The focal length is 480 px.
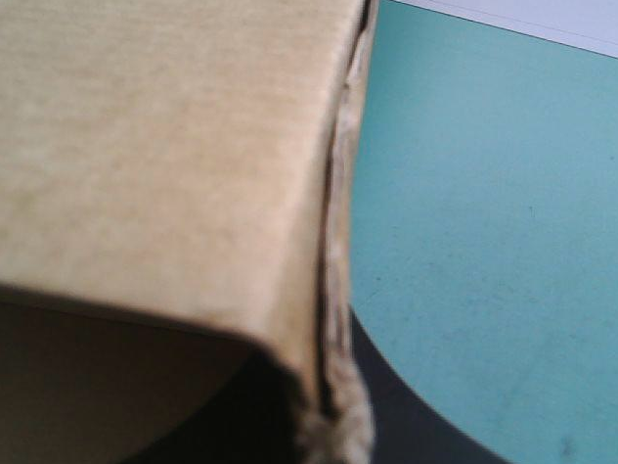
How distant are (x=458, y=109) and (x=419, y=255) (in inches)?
5.62

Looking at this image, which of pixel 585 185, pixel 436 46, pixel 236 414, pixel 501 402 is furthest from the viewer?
pixel 436 46

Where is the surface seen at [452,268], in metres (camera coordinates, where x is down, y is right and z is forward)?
(0.021, 0.084, 0.284)

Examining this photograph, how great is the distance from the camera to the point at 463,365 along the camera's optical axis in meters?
0.251

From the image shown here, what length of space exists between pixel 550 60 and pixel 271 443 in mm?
444

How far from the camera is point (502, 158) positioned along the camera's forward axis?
1.115 feet

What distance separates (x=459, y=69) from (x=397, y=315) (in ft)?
0.779

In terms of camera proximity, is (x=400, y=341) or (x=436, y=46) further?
(x=436, y=46)

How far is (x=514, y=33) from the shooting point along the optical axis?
0.435m

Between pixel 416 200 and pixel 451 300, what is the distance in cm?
7.2

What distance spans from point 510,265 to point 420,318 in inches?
2.68

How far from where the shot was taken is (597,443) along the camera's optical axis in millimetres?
233

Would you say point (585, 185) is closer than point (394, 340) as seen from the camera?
No

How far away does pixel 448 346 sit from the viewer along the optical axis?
0.843 ft

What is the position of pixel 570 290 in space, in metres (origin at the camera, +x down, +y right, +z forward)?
(0.033, 0.149, 0.280)

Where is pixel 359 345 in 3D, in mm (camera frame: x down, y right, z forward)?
(23, 10, 98)

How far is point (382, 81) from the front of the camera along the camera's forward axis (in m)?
0.384

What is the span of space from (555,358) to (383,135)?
0.589 feet

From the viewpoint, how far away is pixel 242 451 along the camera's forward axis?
0.207ft

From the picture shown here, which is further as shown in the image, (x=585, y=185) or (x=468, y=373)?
(x=585, y=185)

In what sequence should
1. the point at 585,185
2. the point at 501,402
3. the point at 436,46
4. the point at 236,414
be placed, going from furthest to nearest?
the point at 436,46, the point at 585,185, the point at 501,402, the point at 236,414

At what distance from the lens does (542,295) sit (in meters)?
0.278

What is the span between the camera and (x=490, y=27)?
43.9 centimetres
